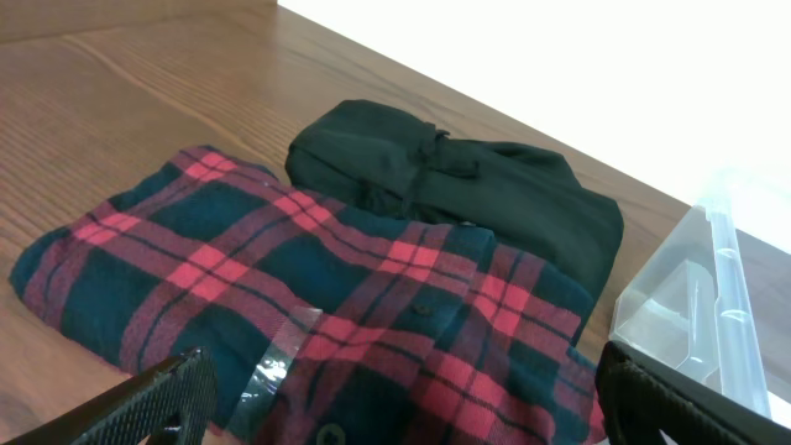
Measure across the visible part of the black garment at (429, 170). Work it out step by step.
Actual size ≈ 28.3 cm
Endpoints: (310, 125), (618, 243)
Apparent size = √((618 - 310)² + (243 - 125)²) = 330 px
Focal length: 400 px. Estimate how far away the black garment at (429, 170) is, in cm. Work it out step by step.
Distance = focal length × actual size / apparent size = 400 × 28.3 / 330 = 34.3 cm
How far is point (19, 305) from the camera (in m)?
0.218
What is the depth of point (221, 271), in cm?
20.2
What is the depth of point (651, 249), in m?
0.439
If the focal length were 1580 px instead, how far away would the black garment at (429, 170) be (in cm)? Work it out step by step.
Distance = focal length × actual size / apparent size = 1580 × 28.3 / 330 = 135.5 cm
